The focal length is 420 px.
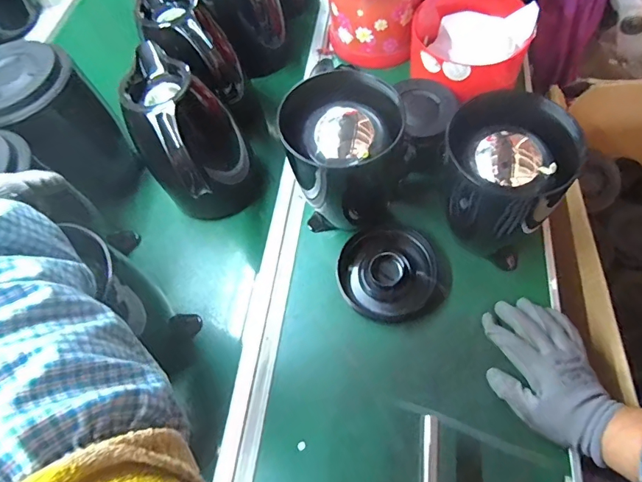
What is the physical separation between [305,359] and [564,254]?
0.39 m

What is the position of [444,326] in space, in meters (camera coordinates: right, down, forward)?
(0.152, 0.102, 0.507)

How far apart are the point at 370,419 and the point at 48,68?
0.53 m

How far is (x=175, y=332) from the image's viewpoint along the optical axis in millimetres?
525

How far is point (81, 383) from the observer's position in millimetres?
234

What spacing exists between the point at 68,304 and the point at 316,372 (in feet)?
0.98

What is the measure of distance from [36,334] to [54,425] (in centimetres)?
6.3

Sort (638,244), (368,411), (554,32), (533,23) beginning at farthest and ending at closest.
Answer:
(554,32) → (638,244) → (533,23) → (368,411)

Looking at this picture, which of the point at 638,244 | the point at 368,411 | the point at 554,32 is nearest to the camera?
the point at 368,411

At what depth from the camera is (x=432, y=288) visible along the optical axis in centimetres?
51.8

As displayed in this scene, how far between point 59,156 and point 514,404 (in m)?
0.59

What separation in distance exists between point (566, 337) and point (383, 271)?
0.724ft

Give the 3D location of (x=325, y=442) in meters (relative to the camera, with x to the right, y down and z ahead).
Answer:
(0.008, 0.215, 0.475)

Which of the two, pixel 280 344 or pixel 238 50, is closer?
pixel 280 344

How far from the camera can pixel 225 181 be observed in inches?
22.60

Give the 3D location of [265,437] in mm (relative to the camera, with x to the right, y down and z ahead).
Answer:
(-56, 208, 477)

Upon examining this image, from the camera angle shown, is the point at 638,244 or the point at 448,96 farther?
the point at 638,244

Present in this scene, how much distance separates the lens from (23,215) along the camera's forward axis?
1.070 ft

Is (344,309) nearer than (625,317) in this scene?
Yes

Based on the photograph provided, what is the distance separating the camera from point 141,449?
0.694ft

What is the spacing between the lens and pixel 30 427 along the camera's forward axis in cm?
20.2

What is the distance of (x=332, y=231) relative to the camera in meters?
0.57

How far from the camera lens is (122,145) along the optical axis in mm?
587
